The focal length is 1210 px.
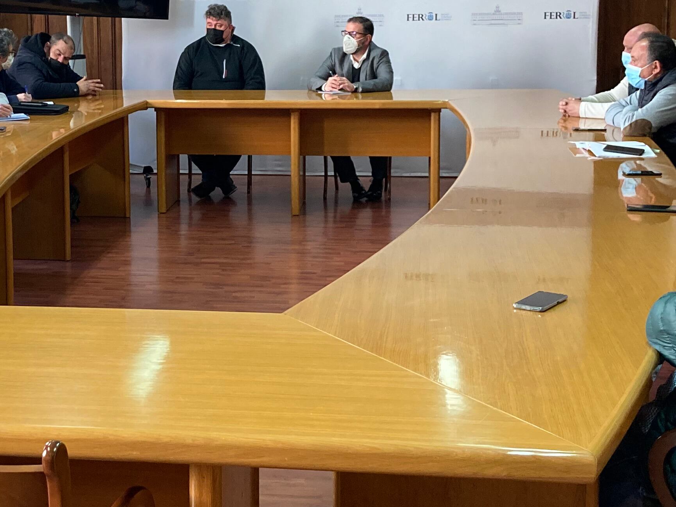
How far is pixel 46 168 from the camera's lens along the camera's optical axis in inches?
230

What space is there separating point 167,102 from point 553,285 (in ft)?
14.4

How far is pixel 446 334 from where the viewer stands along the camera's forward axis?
2.54 metres

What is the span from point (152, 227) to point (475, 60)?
2.99 metres

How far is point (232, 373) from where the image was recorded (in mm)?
2259

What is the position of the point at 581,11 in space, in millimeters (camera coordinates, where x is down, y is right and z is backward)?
(-1696, 1690, -8627)

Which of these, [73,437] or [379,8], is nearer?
[73,437]

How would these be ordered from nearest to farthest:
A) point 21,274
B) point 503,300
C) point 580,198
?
point 503,300
point 580,198
point 21,274

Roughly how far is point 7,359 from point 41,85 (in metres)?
5.04

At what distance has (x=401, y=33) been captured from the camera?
8763 mm

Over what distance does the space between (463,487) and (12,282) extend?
3029 millimetres

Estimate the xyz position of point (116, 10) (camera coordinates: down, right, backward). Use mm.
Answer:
(-1732, -1577, -8436)

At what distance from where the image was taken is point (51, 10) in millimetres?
8402

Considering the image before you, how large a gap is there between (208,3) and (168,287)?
3.72 m

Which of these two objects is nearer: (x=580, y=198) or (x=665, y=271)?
(x=665, y=271)

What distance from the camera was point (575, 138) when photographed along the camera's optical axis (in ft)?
18.6

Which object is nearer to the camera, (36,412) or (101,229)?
(36,412)

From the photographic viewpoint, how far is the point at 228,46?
8098 millimetres

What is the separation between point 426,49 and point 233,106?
7.28 ft

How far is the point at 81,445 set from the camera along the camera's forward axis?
195 cm

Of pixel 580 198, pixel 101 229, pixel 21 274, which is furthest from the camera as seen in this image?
pixel 101 229

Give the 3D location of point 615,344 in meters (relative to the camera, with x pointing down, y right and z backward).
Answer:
(0.18, 0.55, -2.53)

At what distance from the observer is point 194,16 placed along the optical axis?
8739mm
